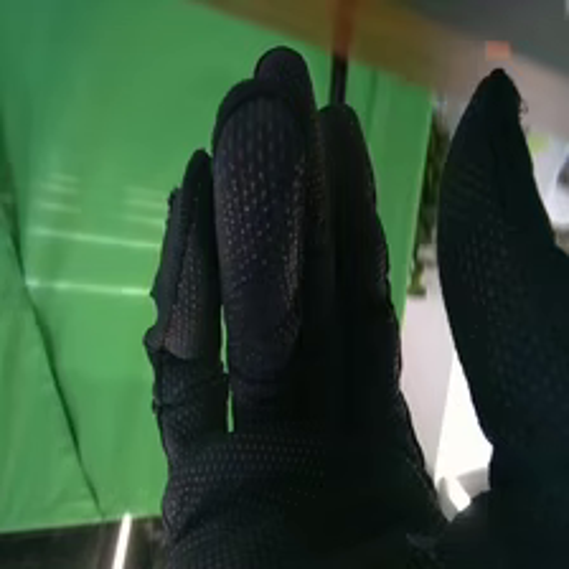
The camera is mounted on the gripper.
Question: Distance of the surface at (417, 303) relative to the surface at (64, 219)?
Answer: 287.8 centimetres

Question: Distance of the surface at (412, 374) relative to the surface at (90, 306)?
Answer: 287.6 centimetres

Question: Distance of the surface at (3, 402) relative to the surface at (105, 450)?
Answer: 34.6 centimetres

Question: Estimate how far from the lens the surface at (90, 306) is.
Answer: 107.9 centimetres

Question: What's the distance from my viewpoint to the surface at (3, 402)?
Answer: 104.3 centimetres

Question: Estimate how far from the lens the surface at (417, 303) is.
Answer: 293.3 centimetres

